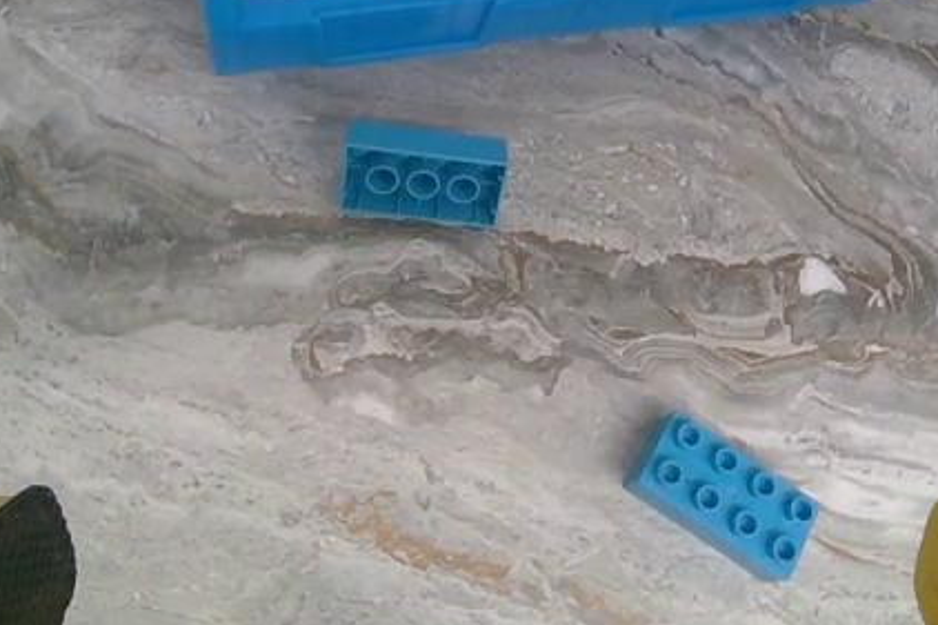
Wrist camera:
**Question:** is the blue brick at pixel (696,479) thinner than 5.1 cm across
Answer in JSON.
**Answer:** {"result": true}

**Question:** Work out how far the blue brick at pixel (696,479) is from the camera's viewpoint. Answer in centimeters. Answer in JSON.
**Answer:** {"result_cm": 31.9}

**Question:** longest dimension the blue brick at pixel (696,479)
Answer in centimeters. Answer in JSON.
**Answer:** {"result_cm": 6.5}

